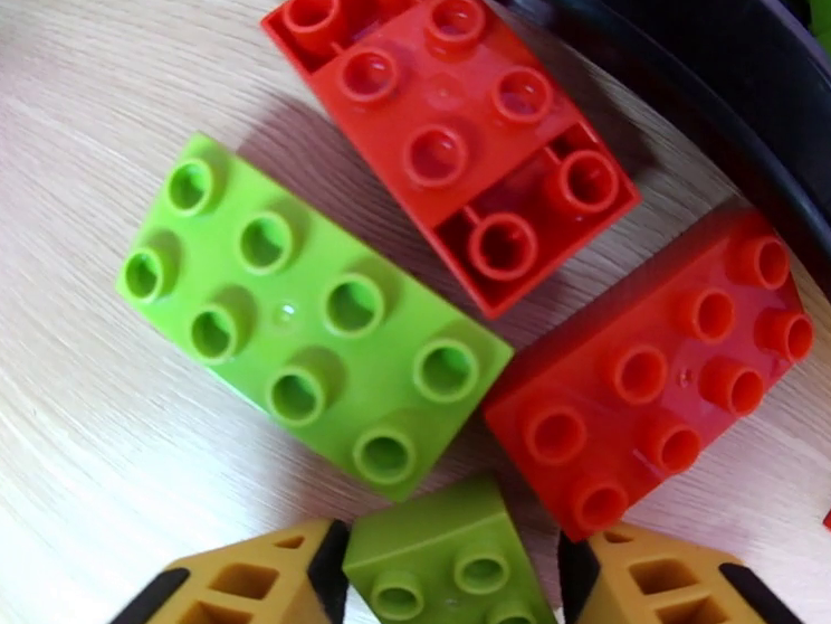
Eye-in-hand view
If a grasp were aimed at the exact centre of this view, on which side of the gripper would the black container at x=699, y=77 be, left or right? right
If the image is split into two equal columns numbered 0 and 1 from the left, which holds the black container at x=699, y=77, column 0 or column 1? column 1
